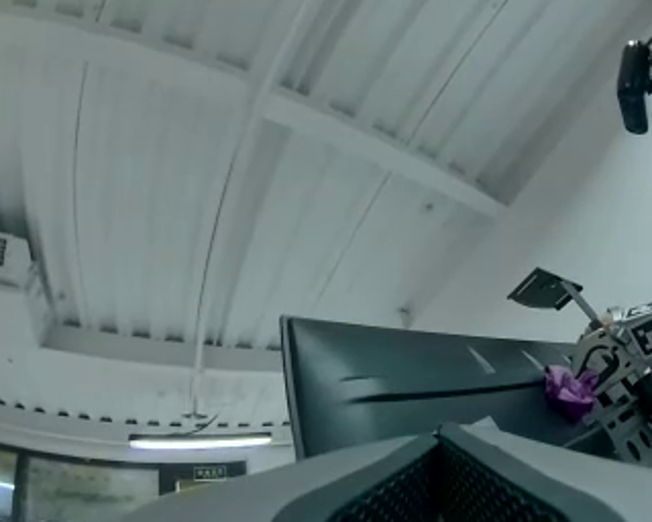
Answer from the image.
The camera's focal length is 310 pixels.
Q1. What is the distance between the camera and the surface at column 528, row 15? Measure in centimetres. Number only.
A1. 107.0

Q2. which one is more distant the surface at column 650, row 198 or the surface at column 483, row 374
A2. surface at column 650, row 198

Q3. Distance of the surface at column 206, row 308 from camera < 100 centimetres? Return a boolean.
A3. false

